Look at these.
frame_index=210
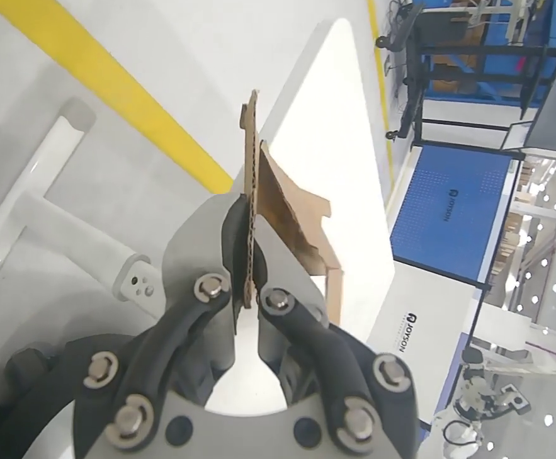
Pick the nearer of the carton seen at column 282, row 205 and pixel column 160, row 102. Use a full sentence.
Comparing the carton seen at column 282, row 205 with pixel column 160, row 102, the nearer to the camera is the carton seen at column 282, row 205.
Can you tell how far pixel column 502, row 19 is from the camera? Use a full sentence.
The camera sees pixel column 502, row 19 at a depth of 231cm.
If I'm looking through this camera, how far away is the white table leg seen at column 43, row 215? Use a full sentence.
From the lens, the white table leg seen at column 43, row 215 is about 48cm away.
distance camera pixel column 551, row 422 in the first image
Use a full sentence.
The depth at pixel column 551, row 422 in the first image is 510cm.
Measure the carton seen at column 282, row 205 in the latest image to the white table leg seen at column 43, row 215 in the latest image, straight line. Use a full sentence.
The real-world distance between the carton seen at column 282, row 205 in the latest image and the white table leg seen at column 43, row 215 in the latest image is approximately 53cm.
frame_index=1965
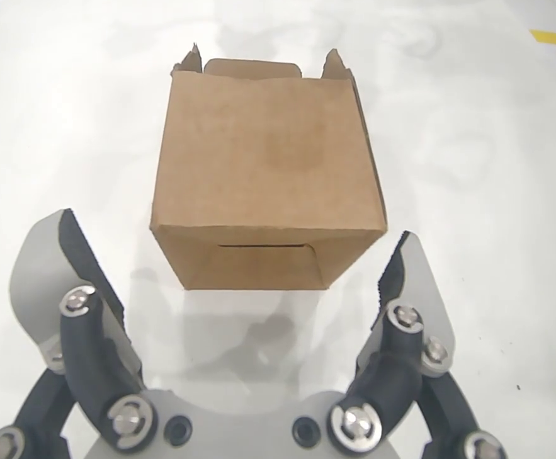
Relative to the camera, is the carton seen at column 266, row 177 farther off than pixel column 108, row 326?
Yes
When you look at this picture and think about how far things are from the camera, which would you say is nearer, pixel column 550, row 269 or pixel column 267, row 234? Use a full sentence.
Of pixel column 550, row 269 and pixel column 267, row 234, the shallower in depth is pixel column 267, row 234.
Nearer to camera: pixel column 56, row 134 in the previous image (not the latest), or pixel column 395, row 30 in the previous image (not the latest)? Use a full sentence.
Measured from the camera, the closer of pixel column 56, row 134 in the previous image (not the latest) and pixel column 395, row 30 in the previous image (not the latest) is pixel column 56, row 134 in the previous image (not the latest).
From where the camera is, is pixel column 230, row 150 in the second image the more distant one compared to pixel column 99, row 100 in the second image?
No
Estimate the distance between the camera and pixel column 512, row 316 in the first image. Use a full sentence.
Looking through the camera, pixel column 512, row 316 in the first image is about 464cm away.
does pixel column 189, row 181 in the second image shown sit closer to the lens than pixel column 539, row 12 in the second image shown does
Yes
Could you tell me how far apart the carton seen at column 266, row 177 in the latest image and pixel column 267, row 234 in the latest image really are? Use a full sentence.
From the carton seen at column 266, row 177 in the latest image to pixel column 267, row 234 in the latest image it is 2cm.
